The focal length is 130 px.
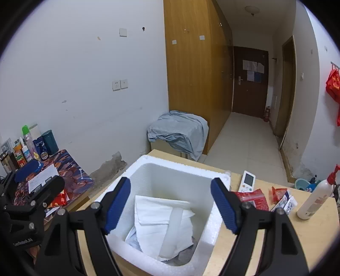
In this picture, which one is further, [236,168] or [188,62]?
[236,168]

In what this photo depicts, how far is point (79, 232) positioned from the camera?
22.9cm

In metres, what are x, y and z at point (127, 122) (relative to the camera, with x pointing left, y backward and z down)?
(0.414, -1.211, -0.221)

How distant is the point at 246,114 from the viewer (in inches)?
131.22

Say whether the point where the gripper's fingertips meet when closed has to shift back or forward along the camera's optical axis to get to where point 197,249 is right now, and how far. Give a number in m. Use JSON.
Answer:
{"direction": "back", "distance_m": 0.026}

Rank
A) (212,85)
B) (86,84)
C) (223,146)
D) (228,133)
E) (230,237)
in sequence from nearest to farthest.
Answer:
(230,237), (86,84), (212,85), (223,146), (228,133)

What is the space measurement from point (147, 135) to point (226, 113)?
77.13 inches

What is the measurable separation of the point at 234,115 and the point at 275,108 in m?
1.209

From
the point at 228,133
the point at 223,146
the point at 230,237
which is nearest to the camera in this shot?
the point at 230,237

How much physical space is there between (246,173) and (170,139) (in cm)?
97.1

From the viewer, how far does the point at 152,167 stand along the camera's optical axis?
0.801 feet

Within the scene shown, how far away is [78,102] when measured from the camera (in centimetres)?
73.3

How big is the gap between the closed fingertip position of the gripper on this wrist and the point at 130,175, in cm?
11.1

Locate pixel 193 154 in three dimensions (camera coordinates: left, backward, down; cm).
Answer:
(-26.0, -140.6, 10.7)

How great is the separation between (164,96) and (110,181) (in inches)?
47.00

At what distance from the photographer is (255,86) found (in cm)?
282.1

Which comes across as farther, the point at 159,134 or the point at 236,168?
the point at 236,168

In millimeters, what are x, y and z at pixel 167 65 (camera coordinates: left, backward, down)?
(41, -1459, -1022)

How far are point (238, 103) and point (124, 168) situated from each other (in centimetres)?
353.4

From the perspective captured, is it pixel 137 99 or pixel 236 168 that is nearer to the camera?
pixel 137 99

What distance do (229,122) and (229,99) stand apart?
0.547m

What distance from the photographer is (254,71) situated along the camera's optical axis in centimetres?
262.3

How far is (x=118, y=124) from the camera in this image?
1.127m

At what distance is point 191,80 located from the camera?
1408mm

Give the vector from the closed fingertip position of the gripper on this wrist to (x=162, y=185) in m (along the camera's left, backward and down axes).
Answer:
(0.016, -0.125, 0.045)

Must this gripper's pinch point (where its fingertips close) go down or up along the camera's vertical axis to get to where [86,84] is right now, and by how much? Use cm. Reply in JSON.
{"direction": "up", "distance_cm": 48.5}

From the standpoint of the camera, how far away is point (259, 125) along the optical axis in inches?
104.20
